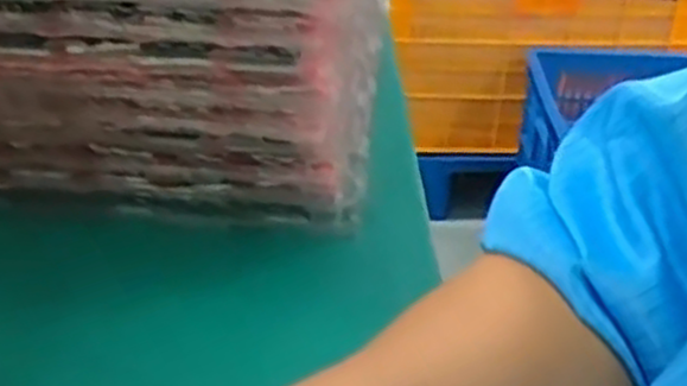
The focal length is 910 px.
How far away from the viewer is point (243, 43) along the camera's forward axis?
43.4 cm

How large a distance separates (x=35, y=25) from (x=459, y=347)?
28.5 centimetres

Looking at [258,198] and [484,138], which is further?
[484,138]

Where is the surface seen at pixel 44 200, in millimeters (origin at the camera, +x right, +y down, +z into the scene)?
(-157, 4, 471)

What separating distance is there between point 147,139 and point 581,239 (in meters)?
0.257

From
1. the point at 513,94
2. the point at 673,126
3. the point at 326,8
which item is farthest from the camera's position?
the point at 513,94

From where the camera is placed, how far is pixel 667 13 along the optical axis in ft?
5.316

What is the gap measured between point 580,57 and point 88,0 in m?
1.349

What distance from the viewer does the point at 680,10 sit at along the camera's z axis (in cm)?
161.8

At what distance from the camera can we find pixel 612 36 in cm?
164.0

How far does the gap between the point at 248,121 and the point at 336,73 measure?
4.9 centimetres

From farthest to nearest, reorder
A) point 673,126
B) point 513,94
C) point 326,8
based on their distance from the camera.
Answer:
point 513,94
point 326,8
point 673,126

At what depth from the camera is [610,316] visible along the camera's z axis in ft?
0.880

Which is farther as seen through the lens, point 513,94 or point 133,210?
point 513,94

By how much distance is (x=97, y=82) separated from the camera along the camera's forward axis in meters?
0.440

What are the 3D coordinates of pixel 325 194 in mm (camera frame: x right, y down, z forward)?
(-9, 1, 471)

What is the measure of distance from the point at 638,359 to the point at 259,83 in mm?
238

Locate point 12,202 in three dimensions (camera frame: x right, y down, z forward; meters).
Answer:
(-0.173, 0.005, 0.469)

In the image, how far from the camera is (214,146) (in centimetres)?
45.2

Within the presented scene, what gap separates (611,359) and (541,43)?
1438 mm

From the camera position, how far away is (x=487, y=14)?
1613 mm

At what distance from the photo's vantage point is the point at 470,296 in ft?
0.905

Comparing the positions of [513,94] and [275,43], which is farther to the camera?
[513,94]
